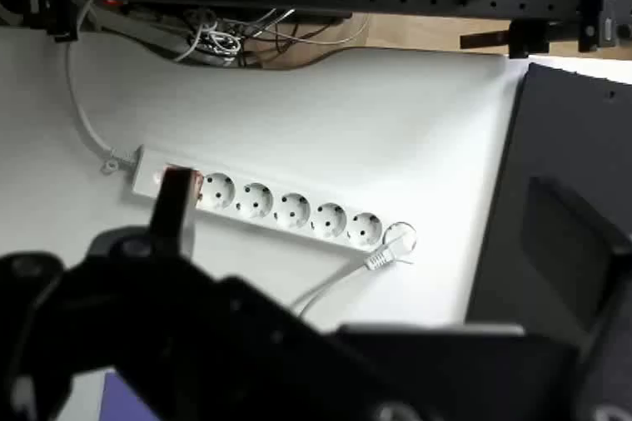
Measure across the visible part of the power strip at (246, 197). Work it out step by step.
Real size ~ 27.6 cm
Endpoints: (136, 169), (383, 232)
Size in the image = sqrt((383 - 136)**2 + (232 - 169)**2) = 255 px
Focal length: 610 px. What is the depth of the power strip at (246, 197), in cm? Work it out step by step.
Distance from the camera = focal length * real size / size in the image = 610 * 27.6 / 255 = 66.0 cm
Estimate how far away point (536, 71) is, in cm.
69.8
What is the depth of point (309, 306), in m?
0.706
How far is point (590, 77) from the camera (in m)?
0.660
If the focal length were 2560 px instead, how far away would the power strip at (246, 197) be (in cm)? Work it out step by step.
Distance from the camera = focal length * real size / size in the image = 2560 * 27.6 / 255 = 277.1 cm
